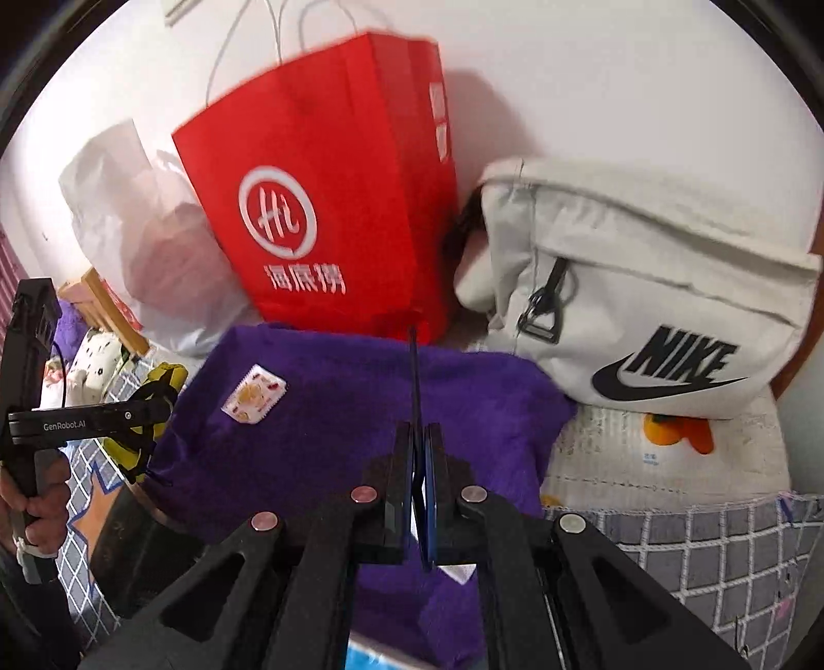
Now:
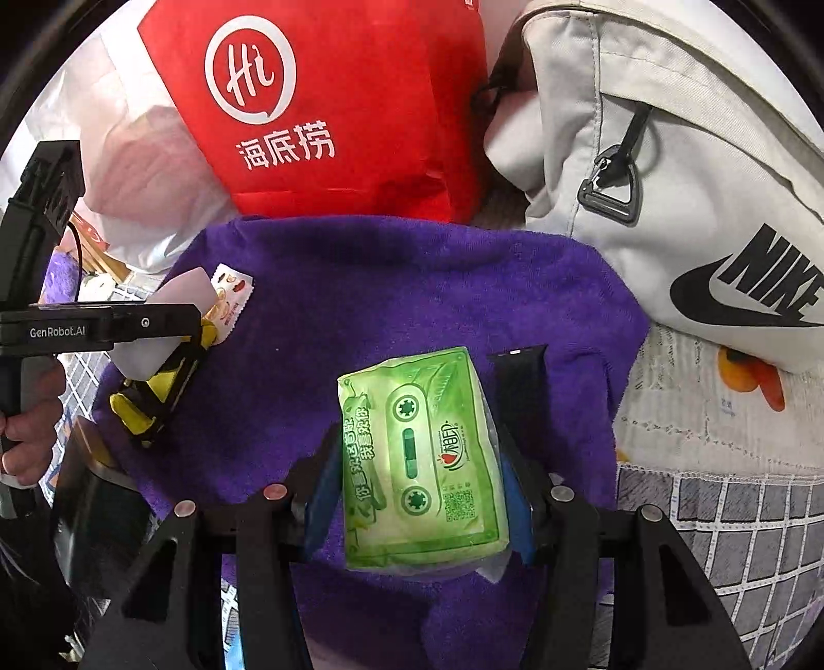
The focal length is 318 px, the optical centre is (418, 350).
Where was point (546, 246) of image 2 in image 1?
[495, 362]
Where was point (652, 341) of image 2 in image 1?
[583, 418]
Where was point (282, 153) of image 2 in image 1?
[303, 282]
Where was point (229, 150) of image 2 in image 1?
[258, 270]
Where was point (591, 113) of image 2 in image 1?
[529, 260]
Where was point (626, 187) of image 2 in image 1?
[552, 315]
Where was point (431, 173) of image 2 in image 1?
[414, 308]
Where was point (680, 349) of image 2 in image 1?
[608, 421]
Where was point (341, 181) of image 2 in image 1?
[350, 309]
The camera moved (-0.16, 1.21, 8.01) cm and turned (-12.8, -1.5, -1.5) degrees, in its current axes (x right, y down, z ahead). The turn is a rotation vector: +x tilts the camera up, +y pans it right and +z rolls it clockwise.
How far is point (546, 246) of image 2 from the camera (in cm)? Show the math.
Match in image 1: (495, 362)
Lens distortion: too large to triangulate
Depth by eye ≈ 15.2 cm
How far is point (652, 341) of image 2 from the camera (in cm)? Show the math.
Match in image 1: (583, 418)
Lens distortion: too large to triangulate
Depth by eye ≈ 15.7 cm
